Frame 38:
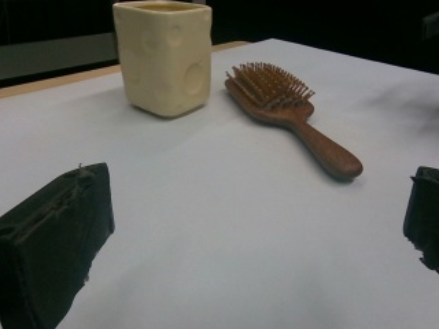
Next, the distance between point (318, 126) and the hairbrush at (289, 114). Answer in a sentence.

The 3D distance between point (318, 126) and the hairbrush at (289, 114) comes to 42 millimetres.

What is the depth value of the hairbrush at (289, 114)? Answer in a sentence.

From the viewpoint of this photo, the hairbrush at (289, 114) is 325 millimetres away.

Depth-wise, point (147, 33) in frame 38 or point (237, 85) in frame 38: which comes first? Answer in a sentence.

Of point (147, 33) in frame 38 and point (237, 85) in frame 38, the one in front from the camera's view is point (147, 33) in frame 38.

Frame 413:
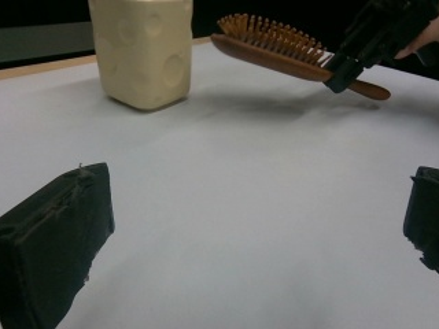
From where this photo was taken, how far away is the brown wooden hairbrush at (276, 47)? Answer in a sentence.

The range from the camera to the brown wooden hairbrush at (276, 47) is 304 millimetres.

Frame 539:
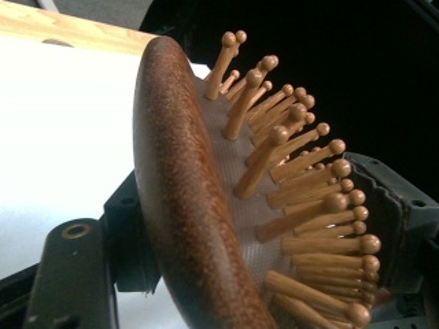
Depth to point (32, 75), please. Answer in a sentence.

Point (32, 75) is at a depth of 293 millimetres.

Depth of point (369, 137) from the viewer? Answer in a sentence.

Point (369, 137) lies at roughly 989 millimetres from the camera.

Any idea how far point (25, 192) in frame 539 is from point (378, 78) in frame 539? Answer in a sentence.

Going straight from point (25, 192) in frame 539 to point (378, 78) in frame 539 covers 1025 millimetres.

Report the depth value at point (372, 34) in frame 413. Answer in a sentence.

In camera coordinates, point (372, 34) in frame 413 has a depth of 338 millimetres.

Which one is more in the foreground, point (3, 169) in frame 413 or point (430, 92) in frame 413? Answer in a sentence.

Of point (3, 169) in frame 413 and point (430, 92) in frame 413, nearest the camera position is point (3, 169) in frame 413.

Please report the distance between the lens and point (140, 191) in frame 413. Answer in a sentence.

The camera is separated from point (140, 191) in frame 413 by 223 millimetres.

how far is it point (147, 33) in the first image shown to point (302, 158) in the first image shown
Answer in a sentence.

Point (147, 33) in the first image shown and point (302, 158) in the first image shown sit about 191 millimetres from each other.

